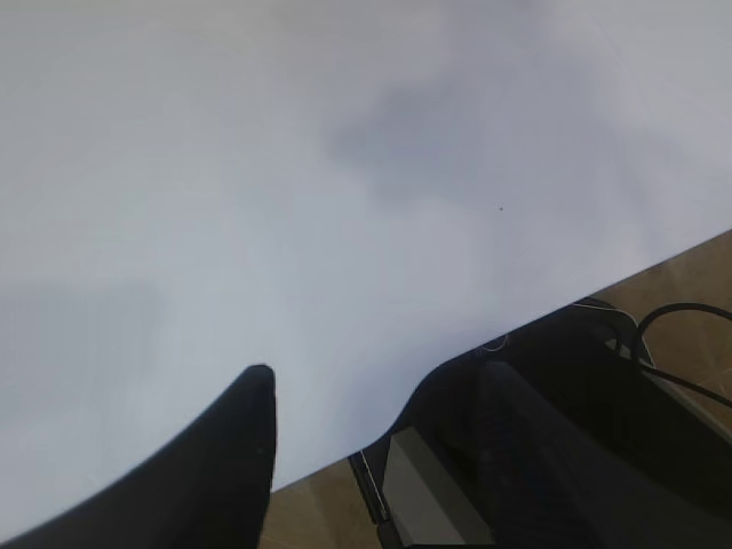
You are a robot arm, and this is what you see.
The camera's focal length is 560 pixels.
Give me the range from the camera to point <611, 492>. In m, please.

About 0.073 m.

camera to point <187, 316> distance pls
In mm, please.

About 318 mm.

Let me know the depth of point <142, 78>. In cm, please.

About 32.5 cm.

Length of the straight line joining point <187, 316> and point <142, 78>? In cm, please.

About 13.9 cm.

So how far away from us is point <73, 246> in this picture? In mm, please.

About 315 mm.

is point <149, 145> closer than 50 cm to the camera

Yes.

